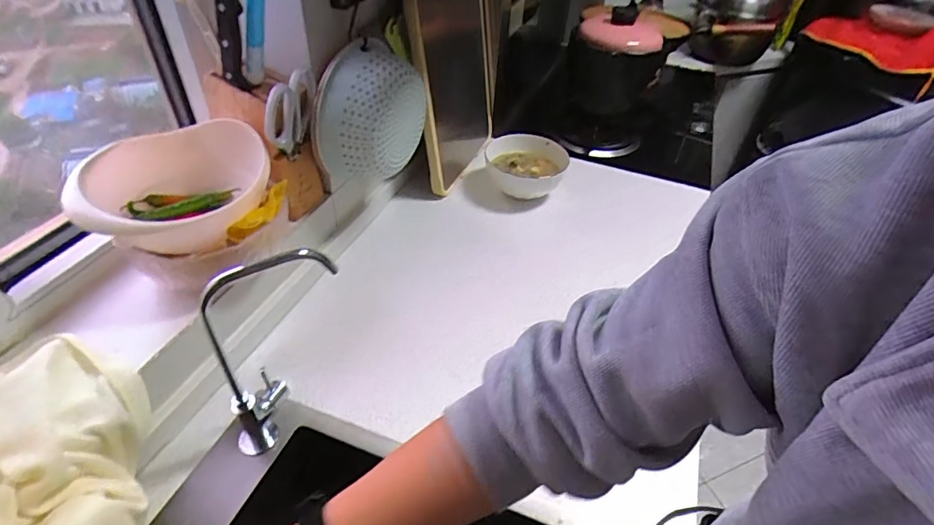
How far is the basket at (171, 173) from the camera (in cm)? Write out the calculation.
Edges: (63, 212), (270, 167)
Physical size ≈ 25.9 cm
Apparent size = √((270 - 63)² + (212 - 167)²) = 212 px
Focal length ≈ 490 px
Depth = focal length × physical size / apparent size = 490 × 25.9 / 212 = 59.9 cm
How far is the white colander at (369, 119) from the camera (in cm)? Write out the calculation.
Edges: (369, 37), (369, 179)
Physical size ≈ 21.2 cm
Apparent size = 179 - 37 = 142 px
Depth = focal length × physical size / apparent size = 490 × 21.2 / 142 = 73.2 cm
